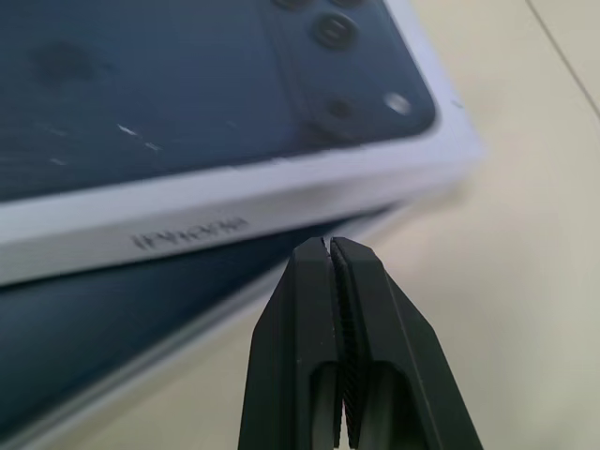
Operator: From where this photo was taken, how far away is the surface at column 76, row 420?
A: 14.5 cm
B: 7.1 cm
C: 5.0 cm
D: 10.2 cm
Robot: D
Operator: From where this photo was taken, how far away is the white box at column 169, row 348?
A: 39.9 cm
B: 77.6 cm
C: 20.5 cm
D: 10.6 cm
Robot: D
Operator: From where this photo was taken, how far away is the surface at column 306, row 27?
A: 22.9 cm
B: 11.9 cm
Robot: B
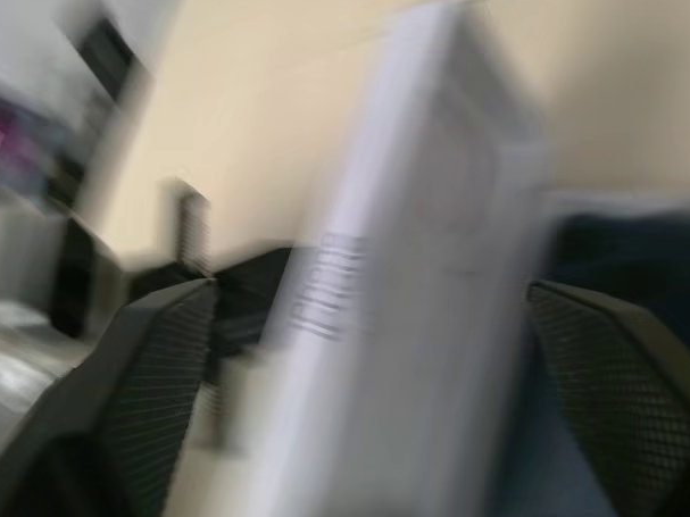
Operator: From where this photo was taken, how far away is the surface at column 166, row 368?
A: 7.1 cm
B: 28.6 cm
C: 14.2 cm
Robot: A
Operator: From where this photo was taken, how far away is the surface at column 168, row 460?
A: 14.7 cm
B: 7.3 cm
Robot: B
Operator: From where this photo was taken, how far away is the surface at column 559, row 383?
A: 4.7 cm
B: 9.1 cm
Robot: B
